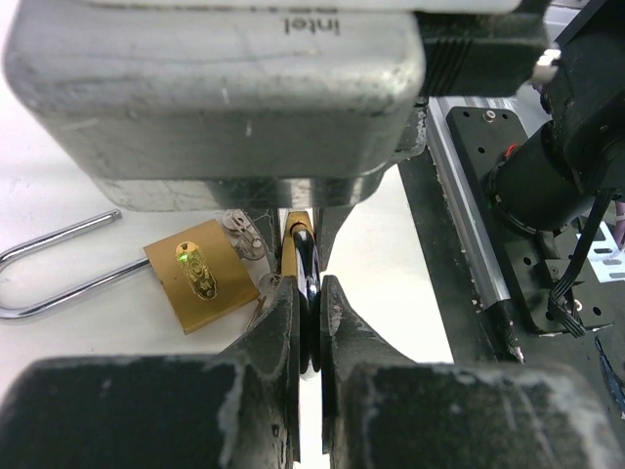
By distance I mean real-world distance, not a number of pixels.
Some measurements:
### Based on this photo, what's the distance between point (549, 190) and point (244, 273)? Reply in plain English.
In the real scene, point (549, 190) and point (244, 273) are separated by 20.2 cm, point to point.

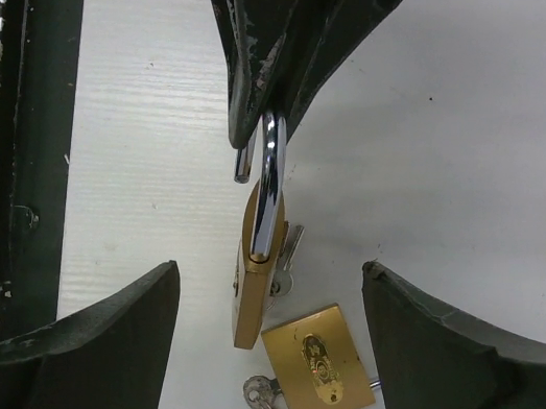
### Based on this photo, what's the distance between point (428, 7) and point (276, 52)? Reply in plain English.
In the real scene, point (428, 7) and point (276, 52) are separated by 17.9 cm, point to point.

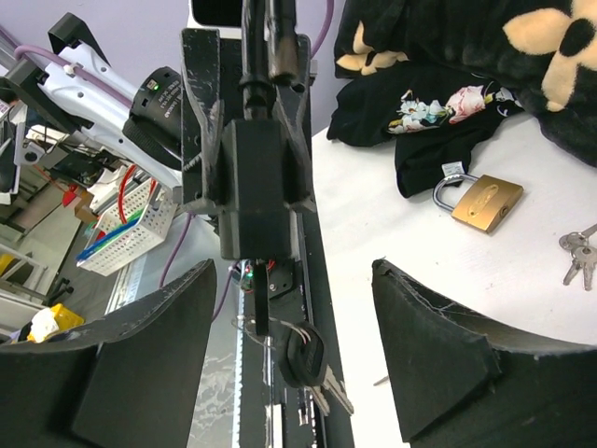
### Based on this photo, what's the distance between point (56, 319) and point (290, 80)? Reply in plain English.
In the real scene, point (56, 319) and point (290, 80) are separated by 335.4 cm, point to point.

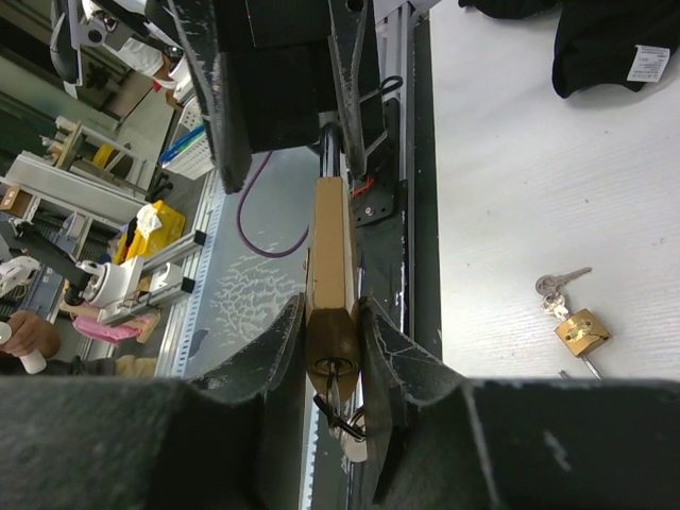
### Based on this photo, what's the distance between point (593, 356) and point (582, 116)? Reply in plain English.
In the real scene, point (593, 356) and point (582, 116) are separated by 22.7 cm, point to point.

